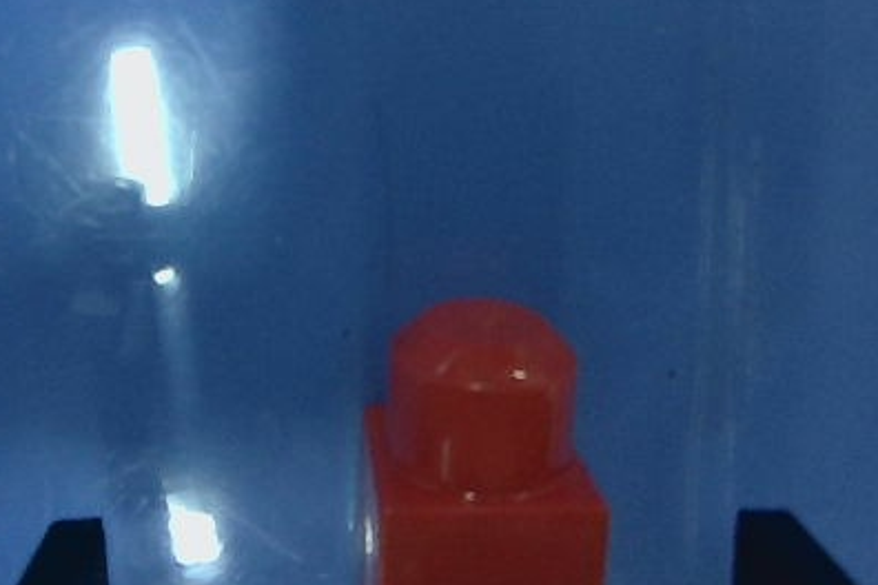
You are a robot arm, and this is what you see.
**Could you work out the full three-part move from my fingertips to the block at (491, 521), in centimeters?**
0.9 centimetres right; 1.2 centimetres up; 2.0 centimetres back

